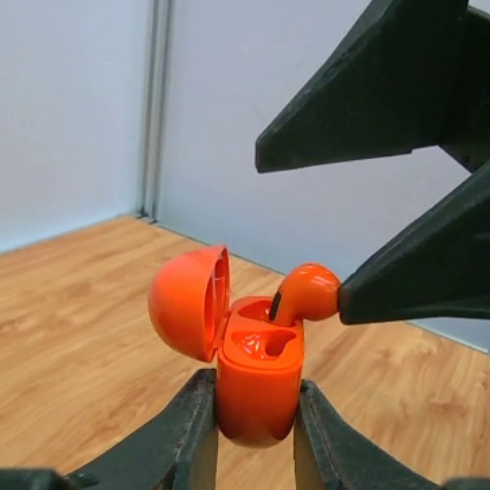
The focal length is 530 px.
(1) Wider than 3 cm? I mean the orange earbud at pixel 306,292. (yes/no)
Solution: no
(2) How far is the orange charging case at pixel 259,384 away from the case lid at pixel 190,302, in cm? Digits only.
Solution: 2.3
